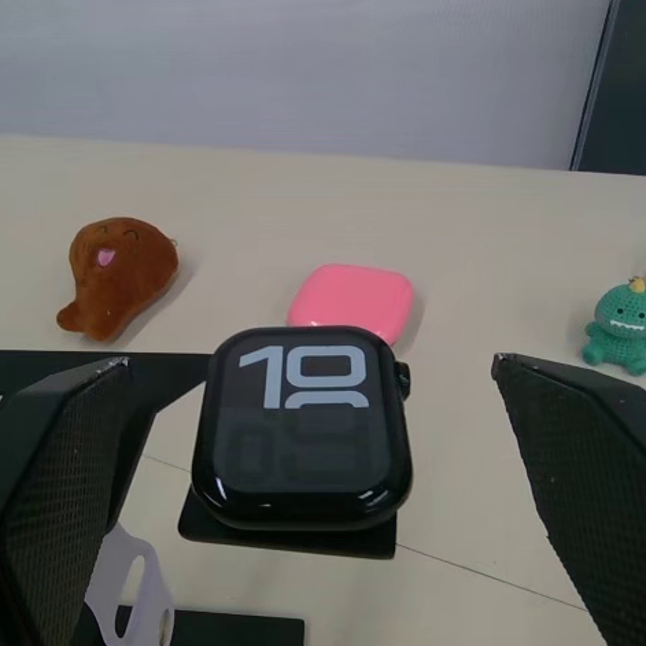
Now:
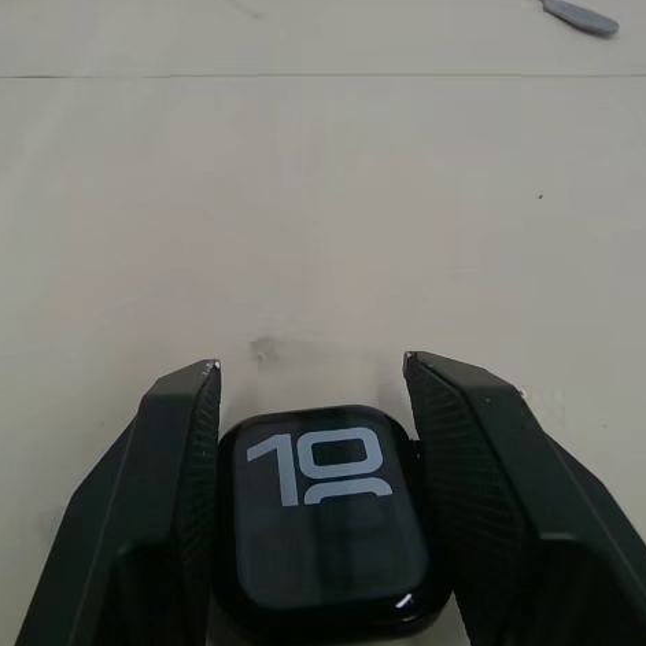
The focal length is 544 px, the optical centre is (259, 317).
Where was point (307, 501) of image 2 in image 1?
moved
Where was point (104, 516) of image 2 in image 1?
on the gripper
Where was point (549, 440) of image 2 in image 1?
on the gripper
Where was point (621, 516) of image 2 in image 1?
on the gripper
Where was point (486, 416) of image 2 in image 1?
on the gripper
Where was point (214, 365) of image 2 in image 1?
on the gripper
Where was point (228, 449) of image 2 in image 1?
on the gripper
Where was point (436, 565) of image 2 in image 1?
on the gripper
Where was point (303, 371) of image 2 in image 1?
out of view
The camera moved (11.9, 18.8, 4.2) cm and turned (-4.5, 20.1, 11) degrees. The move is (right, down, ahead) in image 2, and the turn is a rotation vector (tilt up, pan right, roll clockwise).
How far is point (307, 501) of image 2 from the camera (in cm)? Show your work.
In image 1: it moved, so can't triangulate
Estimated depth ≈ 8.4 cm
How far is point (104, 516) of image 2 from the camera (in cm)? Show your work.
In image 1: it moves with the camera, so can't triangulate
Estimated depth ≈ 6.1 cm
